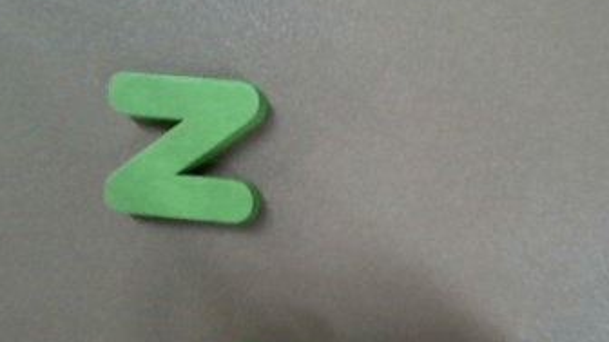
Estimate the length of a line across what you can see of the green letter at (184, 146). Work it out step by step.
Actual span ≈ 2.9 cm
Edge pixels: (178, 217), (190, 78)
Span in pixels = √((190 - 178)² + (217 - 78)²) = 140 px
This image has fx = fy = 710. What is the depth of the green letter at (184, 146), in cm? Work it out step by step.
Depth = focal length · actual span / span in pixels = 710 · 2.9 / 140 = 14.7 cm
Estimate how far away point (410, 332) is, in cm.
15.7
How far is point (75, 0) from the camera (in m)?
0.150
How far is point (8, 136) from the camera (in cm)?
15.4
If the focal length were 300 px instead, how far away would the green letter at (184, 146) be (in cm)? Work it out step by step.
Depth = focal length · actual span / span in pixels = 300 · 2.9 / 140 = 6.2 cm
